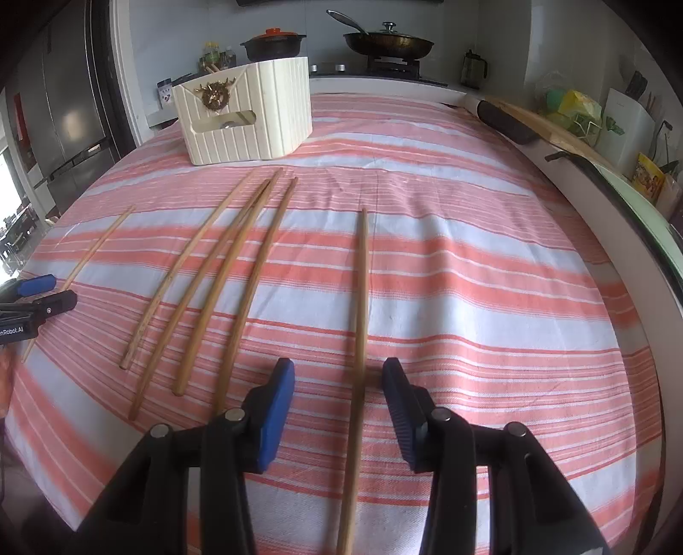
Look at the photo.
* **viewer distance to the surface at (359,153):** 27.5 centimeters
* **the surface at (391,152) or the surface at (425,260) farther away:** The surface at (391,152)
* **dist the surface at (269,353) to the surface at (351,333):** 4.4 centimeters
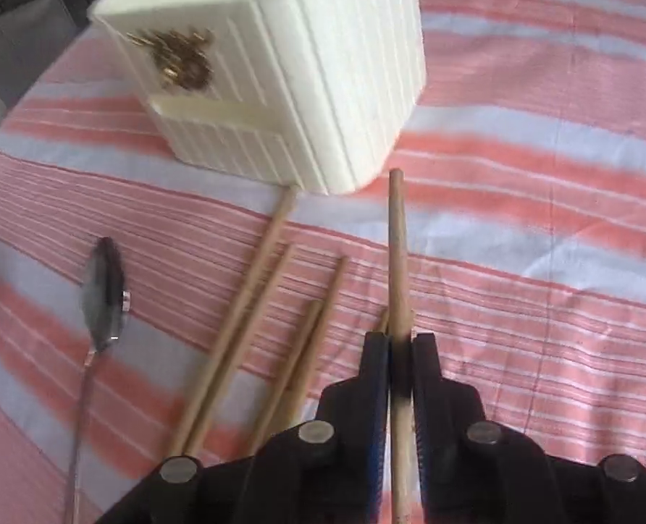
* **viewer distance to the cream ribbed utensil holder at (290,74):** 16.8 centimeters
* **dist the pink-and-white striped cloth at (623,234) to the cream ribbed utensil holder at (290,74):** 17.5 centimeters
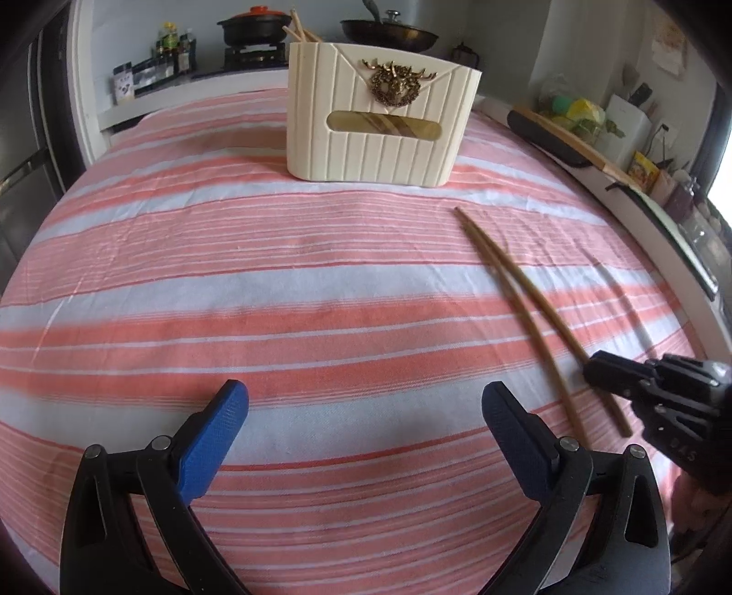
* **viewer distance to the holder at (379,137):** 20.3 centimeters
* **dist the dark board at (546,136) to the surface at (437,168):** 44.6 centimeters
